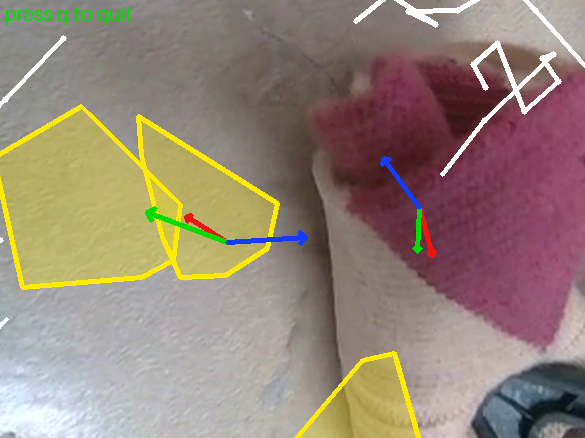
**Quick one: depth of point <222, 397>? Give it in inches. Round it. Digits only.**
6

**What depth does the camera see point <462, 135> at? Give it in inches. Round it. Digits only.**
4

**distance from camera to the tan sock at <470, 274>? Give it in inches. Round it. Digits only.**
5

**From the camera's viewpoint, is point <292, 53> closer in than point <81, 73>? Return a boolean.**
False

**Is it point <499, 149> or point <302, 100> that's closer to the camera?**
point <499, 149>

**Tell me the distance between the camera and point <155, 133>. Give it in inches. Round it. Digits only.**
5

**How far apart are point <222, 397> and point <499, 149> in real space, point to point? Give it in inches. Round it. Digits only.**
3

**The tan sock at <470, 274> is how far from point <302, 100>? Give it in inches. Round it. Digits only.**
2

